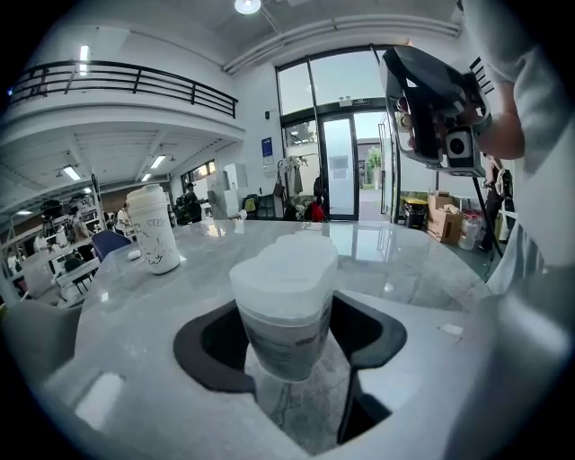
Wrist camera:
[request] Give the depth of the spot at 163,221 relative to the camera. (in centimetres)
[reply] Approximately 22.3 centimetres.
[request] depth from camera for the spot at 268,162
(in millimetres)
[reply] It's 3237 millimetres away.
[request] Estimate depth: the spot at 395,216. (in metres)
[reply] About 2.497 metres.
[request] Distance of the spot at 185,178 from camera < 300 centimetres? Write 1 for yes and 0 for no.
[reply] 0
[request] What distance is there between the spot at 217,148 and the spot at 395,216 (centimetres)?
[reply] About 529.6 centimetres, straight-line.
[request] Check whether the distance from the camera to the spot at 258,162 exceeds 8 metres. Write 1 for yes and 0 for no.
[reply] 0
